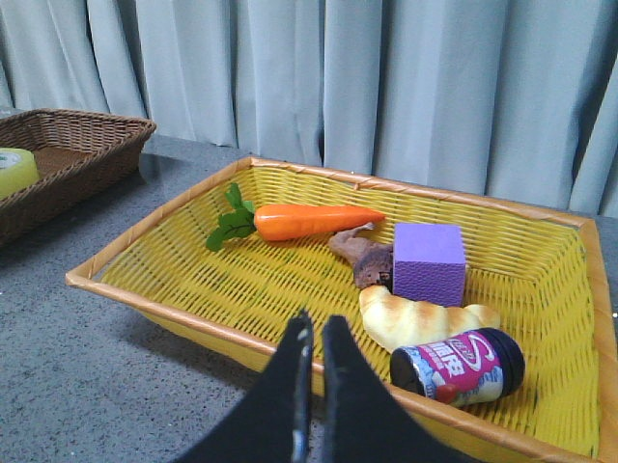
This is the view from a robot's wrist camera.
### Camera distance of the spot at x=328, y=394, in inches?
3.2 inches

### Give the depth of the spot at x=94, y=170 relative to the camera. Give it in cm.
59.9 centimeters

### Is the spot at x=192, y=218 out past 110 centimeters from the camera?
no

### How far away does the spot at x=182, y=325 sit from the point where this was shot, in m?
0.327 meters

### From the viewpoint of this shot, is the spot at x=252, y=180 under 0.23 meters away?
no

